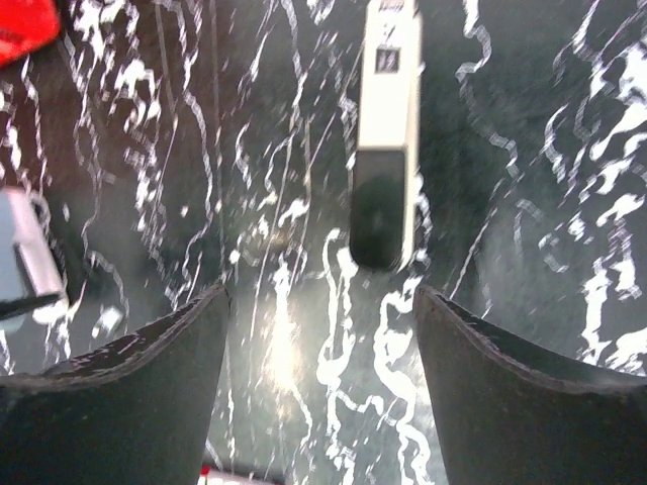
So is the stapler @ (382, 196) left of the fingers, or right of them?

right

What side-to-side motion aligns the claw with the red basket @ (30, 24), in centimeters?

19.2 left

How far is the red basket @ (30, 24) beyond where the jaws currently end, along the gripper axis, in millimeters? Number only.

197

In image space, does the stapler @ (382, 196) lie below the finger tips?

no

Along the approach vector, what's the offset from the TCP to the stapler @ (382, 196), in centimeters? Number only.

6.0

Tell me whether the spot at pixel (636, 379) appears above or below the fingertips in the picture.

below

